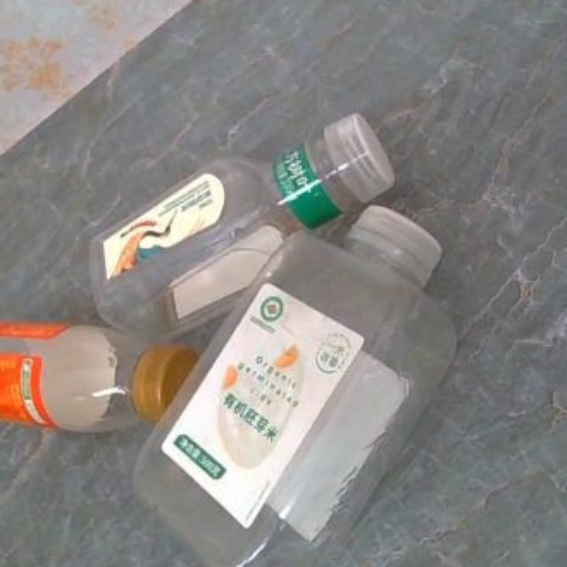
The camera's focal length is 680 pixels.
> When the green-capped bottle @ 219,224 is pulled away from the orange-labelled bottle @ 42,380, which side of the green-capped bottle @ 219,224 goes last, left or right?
left
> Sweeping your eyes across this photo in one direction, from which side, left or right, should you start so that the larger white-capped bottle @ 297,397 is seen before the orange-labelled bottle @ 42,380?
right
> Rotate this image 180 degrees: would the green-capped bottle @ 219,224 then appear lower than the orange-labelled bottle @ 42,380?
yes
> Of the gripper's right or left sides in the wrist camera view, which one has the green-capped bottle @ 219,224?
left
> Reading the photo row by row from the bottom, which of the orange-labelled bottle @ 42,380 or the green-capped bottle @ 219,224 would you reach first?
the orange-labelled bottle
